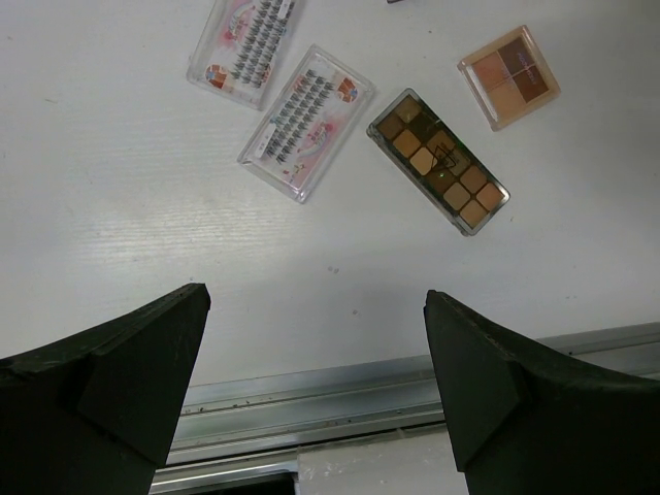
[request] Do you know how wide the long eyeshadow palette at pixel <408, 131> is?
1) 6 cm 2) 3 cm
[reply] 1
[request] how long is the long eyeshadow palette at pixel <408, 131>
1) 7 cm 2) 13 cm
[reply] 2
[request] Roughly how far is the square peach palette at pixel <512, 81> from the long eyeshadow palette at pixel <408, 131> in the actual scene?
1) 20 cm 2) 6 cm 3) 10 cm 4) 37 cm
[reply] 3
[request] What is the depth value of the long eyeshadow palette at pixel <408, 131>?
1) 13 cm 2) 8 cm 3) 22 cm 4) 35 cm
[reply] 4
